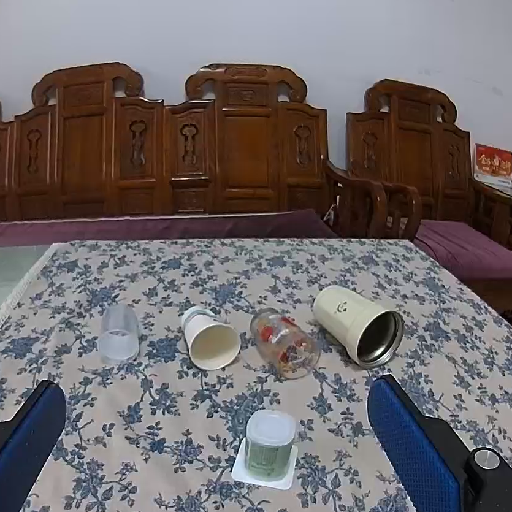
Query: Suppose we store range-from-camera for the white paper cup at pixel (211, 337) and the green cup at pixel (269, 447). Which gets the maximum of the two ranges, the white paper cup at pixel (211, 337) or the green cup at pixel (269, 447)?
Result: The white paper cup.
Query: Which is safer from a crop that removes the top part of the photo, the green cup at pixel (269, 447) or the big cream metal cup at pixel (358, 325)?
Result: The green cup.
Query: Sweeping across the picture rightward, which of the big cream metal cup at pixel (358, 325) or the white paper cup at pixel (211, 337) gets touched last?
Result: The big cream metal cup.
Query: Sweeping your eyes across this photo in one direction, from which side, right or left, should you start so that the white paper cup at pixel (211, 337) is seen before the big cream metal cup at pixel (358, 325)?
Result: Left.
Query: If a depth map placed the white paper cup at pixel (211, 337) at the distance where the green cup at pixel (269, 447) really is, would the mapped distance for the white paper cup at pixel (211, 337) be too low or too high?
Result: Too low.
